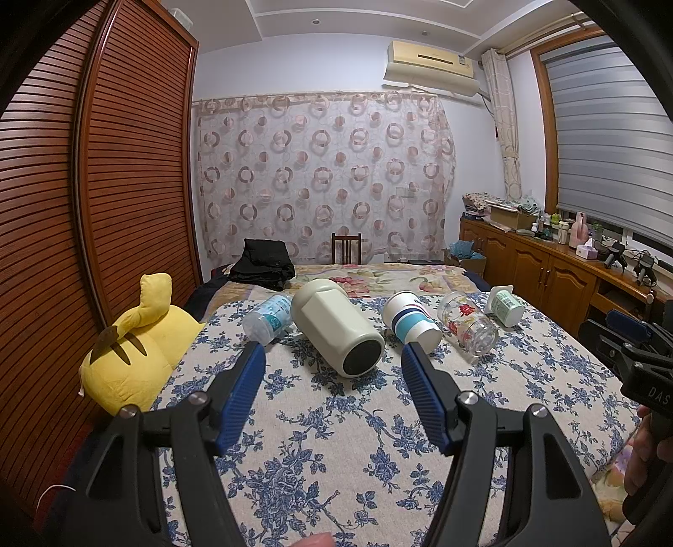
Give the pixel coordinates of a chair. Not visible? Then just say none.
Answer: column 346, row 248
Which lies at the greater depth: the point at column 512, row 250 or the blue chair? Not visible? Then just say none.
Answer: none
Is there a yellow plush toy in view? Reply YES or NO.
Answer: YES
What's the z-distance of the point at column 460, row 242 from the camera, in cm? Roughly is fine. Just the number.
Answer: 199
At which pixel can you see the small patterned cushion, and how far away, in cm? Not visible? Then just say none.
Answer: none
